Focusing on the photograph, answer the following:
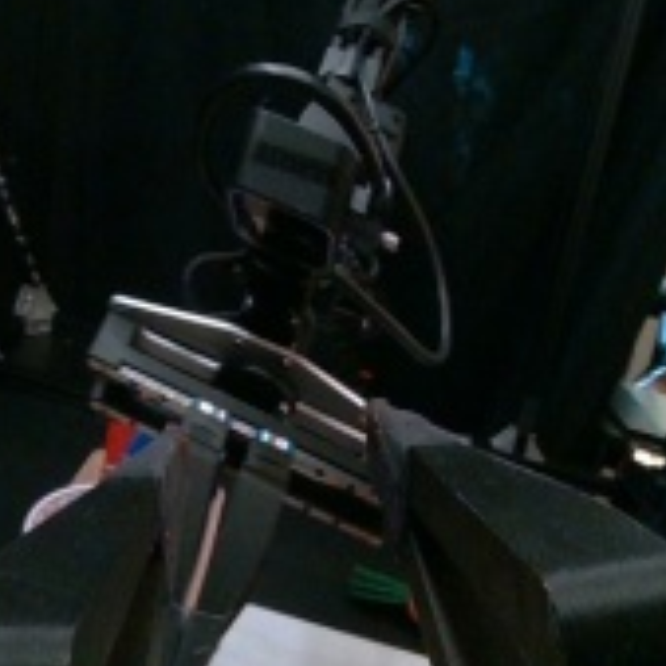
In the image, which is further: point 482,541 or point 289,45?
point 289,45

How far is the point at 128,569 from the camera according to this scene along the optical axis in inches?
3.65

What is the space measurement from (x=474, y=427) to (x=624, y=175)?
33.4 cm

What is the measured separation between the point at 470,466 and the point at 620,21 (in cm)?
84.2

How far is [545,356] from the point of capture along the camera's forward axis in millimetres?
928

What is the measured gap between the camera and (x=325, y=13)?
78.4cm

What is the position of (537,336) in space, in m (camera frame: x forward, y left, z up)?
(0.926, -0.294, -0.005)

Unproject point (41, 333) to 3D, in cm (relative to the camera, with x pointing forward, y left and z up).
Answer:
(81.1, 40.3, 0.0)

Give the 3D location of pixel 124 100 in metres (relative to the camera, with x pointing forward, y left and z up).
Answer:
(0.800, 0.280, 0.234)

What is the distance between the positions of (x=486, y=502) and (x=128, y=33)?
80.6 cm

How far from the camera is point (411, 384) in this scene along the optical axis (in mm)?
942

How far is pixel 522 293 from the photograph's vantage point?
0.914 m

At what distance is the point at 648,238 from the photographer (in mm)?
849

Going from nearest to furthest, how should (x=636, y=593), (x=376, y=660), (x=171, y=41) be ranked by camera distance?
(x=636, y=593), (x=376, y=660), (x=171, y=41)

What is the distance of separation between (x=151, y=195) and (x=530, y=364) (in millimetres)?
577

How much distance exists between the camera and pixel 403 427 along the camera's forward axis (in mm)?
128

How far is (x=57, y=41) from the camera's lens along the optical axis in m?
0.755

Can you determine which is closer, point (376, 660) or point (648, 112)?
point (376, 660)

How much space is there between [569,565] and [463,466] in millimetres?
30

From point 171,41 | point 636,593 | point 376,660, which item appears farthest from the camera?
point 171,41

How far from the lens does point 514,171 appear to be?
875mm

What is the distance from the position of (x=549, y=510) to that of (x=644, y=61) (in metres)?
0.886

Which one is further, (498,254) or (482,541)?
(498,254)
